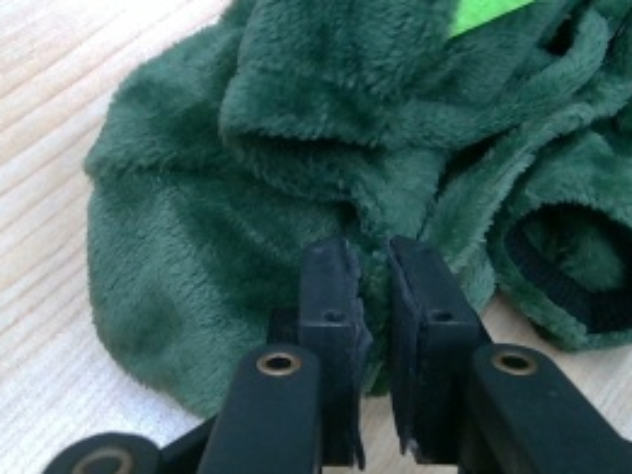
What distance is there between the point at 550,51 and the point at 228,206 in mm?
74

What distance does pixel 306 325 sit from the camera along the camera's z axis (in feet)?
0.250

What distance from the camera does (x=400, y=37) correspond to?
0.082m

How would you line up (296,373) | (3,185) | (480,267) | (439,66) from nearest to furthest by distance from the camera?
(296,373) → (439,66) → (480,267) → (3,185)

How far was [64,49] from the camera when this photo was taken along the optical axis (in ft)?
0.600

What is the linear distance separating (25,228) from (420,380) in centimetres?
13.0

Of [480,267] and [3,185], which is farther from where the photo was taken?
[3,185]

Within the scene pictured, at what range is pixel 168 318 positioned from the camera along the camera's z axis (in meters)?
0.095

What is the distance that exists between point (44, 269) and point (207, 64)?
0.085 metres

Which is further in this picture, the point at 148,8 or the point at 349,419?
the point at 148,8

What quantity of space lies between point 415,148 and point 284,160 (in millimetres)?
25

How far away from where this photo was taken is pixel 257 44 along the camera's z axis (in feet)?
0.271

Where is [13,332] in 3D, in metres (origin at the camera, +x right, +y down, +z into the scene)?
(-0.083, 0.026, 0.142)

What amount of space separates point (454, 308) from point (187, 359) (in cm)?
4.7

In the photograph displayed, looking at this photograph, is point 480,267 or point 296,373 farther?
point 480,267

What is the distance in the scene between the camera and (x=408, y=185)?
0.097 meters

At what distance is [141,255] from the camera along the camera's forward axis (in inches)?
3.80

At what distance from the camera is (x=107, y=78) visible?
18.0cm

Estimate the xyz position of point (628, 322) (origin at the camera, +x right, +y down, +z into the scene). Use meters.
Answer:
(0.082, 0.023, 0.136)

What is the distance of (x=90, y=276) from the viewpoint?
10.0 cm

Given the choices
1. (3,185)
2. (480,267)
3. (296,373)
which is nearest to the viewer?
(296,373)

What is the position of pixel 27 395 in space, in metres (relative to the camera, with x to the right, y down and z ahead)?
(-0.076, 0.042, 0.135)

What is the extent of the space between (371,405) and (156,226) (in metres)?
0.076
